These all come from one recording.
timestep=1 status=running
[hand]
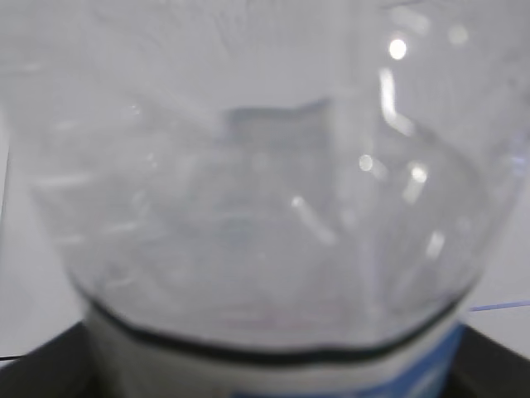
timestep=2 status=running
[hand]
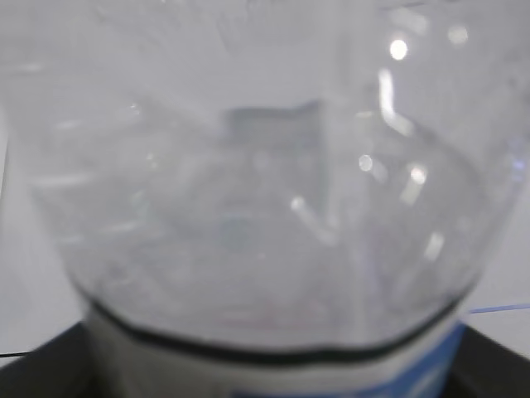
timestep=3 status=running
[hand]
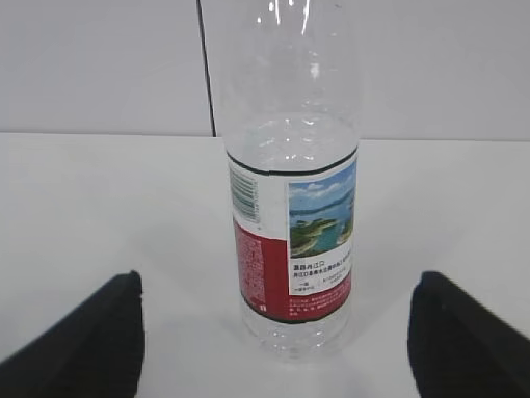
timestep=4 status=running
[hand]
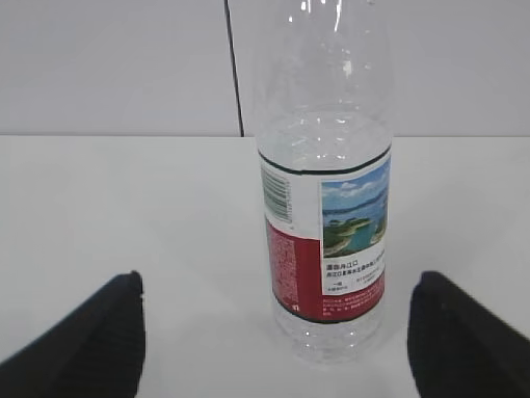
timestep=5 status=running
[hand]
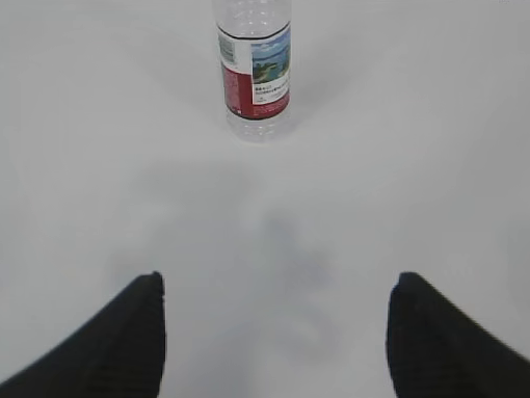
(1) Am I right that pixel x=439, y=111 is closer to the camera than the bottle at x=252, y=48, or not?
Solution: No
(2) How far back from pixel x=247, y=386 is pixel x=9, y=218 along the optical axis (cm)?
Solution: Approximately 9.2 centimetres
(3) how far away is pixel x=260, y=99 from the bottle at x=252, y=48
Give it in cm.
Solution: Approximately 5.5 centimetres
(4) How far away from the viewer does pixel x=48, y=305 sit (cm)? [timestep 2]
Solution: Approximately 41.9 centimetres
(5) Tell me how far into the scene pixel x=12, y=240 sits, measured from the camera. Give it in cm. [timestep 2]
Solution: Approximately 43.9 centimetres
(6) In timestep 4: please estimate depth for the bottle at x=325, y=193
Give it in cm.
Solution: Approximately 21.8 centimetres
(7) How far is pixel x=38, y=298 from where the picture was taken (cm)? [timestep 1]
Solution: Approximately 46.2 centimetres
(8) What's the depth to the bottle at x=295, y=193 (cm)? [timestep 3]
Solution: Approximately 21.9 centimetres
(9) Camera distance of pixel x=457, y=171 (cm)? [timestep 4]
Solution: Approximately 43.5 centimetres
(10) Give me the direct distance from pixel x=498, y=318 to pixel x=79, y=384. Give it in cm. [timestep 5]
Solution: Approximately 37.4 centimetres
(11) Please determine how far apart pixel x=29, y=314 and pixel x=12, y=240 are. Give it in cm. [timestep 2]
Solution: Approximately 8.2 centimetres
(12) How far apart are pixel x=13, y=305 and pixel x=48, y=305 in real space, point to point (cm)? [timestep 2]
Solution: Approximately 3.9 centimetres
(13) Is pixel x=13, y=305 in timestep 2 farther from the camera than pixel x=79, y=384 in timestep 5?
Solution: Yes
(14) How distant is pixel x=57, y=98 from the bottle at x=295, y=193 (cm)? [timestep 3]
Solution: Approximately 38.8 centimetres
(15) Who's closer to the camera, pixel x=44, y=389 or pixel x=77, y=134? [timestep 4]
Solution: Pixel x=44, y=389
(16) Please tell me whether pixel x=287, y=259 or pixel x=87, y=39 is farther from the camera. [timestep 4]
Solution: Pixel x=87, y=39
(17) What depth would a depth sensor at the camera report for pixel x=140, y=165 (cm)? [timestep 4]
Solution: Approximately 49.1 centimetres
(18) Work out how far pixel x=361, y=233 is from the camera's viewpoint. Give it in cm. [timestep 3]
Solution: Approximately 37.8 centimetres
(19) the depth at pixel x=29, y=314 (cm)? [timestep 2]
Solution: Approximately 42.0 centimetres
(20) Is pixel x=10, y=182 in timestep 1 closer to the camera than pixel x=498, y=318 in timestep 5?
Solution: No
